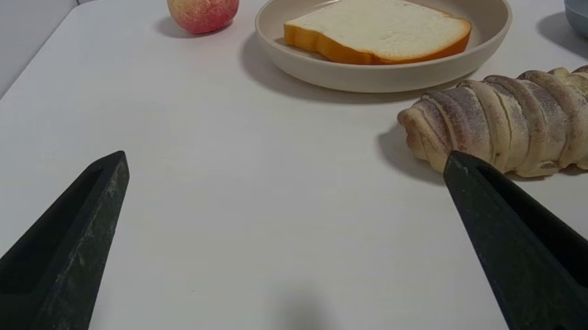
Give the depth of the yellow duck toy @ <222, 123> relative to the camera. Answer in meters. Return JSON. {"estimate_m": null}
